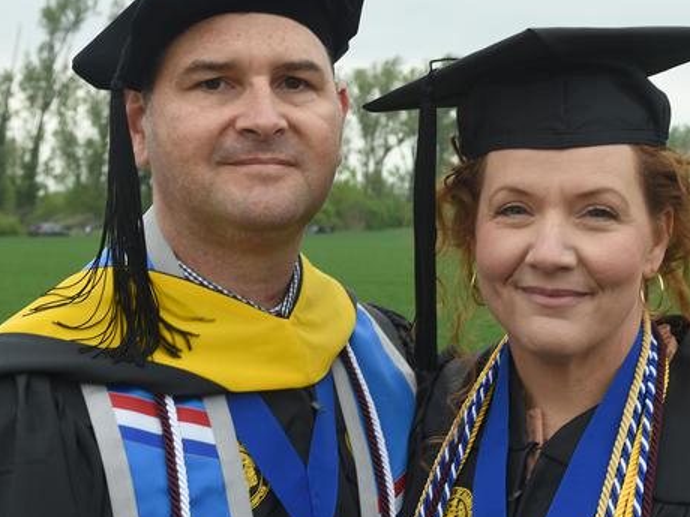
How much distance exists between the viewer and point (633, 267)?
2203 mm

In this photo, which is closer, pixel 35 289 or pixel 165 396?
pixel 165 396

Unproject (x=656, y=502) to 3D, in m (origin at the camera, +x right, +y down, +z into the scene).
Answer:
(0.59, 0.46, 2.06)

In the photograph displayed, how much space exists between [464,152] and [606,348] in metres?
0.56

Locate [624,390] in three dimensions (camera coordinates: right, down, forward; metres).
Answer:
(0.58, 0.27, 2.26)

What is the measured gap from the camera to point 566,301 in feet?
7.22

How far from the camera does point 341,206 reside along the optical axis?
64856 mm

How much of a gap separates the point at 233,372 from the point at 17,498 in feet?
1.67

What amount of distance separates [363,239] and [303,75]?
4974cm

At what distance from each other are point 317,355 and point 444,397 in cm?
40

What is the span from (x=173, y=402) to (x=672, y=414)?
3.28ft

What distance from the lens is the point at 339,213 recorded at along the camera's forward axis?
212 feet

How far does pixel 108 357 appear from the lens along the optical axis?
86.2 inches

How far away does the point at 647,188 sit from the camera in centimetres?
228

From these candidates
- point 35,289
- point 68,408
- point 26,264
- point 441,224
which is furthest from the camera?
point 26,264

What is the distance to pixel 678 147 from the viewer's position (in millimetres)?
2495

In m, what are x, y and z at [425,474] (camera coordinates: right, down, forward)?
(0.18, 0.49, 2.46)

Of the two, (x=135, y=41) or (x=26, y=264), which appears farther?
(x=26, y=264)

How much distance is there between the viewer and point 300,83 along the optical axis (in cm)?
236

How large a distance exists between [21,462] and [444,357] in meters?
1.27

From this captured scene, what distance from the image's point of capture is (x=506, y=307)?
2.26 m

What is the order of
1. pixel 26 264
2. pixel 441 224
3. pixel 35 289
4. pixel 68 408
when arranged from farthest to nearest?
pixel 26 264
pixel 35 289
pixel 441 224
pixel 68 408

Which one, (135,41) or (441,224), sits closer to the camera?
(135,41)
